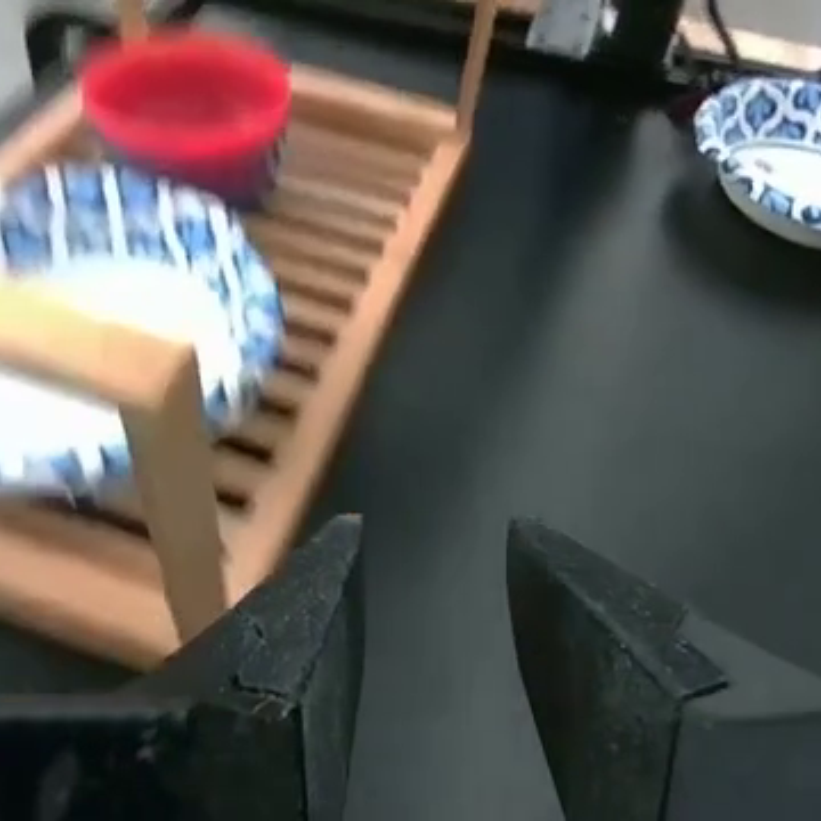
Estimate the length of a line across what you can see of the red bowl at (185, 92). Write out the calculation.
True size ≈ 11.9 cm
Edge pixels: (83, 75), (283, 130)
Size in the image = √((283 − 83)² + (130 − 75)²) = 207 px
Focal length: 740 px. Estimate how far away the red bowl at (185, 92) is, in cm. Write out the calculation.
Distance from the camera = focal length × true size ÷ size in the image = 740 × 11.9 ÷ 207 = 42.5 cm
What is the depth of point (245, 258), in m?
0.34
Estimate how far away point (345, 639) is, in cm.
7.9
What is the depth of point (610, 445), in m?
0.37
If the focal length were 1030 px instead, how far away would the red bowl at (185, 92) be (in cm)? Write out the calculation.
Distance from the camera = focal length × true size ÷ size in the image = 1030 × 11.9 ÷ 207 = 59.2 cm
